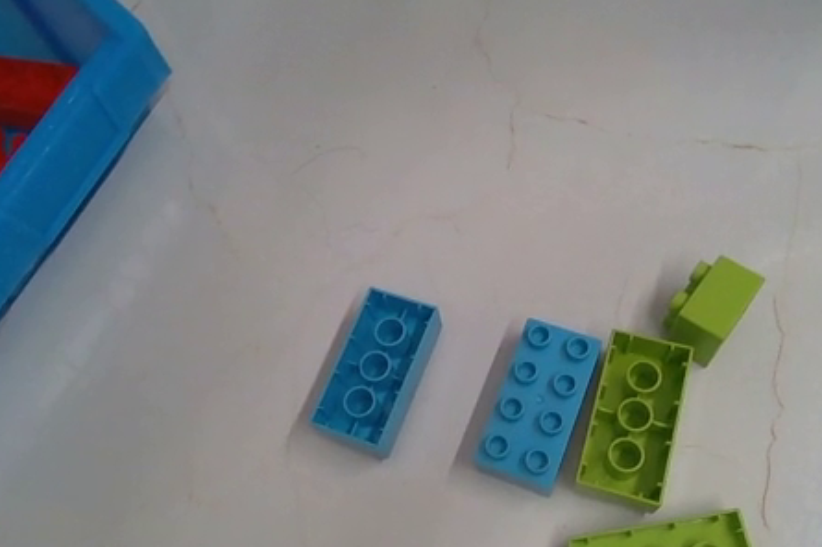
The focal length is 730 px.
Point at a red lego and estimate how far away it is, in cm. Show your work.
Position in the image: (6, 93)
Edges: (10, 128), (18, 60)
Apparent size = √((18 - 10)² + (128 - 60)²) = 68 px
True size ≈ 3.6 cm
Distance = focal length × true size / apparent size = 730 × 3.6 / 68 = 38.6 cm
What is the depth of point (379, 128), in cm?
36.9
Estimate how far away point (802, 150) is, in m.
0.33
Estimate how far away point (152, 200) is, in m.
0.37
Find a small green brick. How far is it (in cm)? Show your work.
Position in the image: (704, 313)
Edges: (682, 341), (740, 265)
Apparent size = √((740 - 682)² + (341 - 265)²) = 96 px
True size ≈ 3.7 cm
Distance = focal length × true size / apparent size = 730 × 3.7 / 96 = 28.1 cm
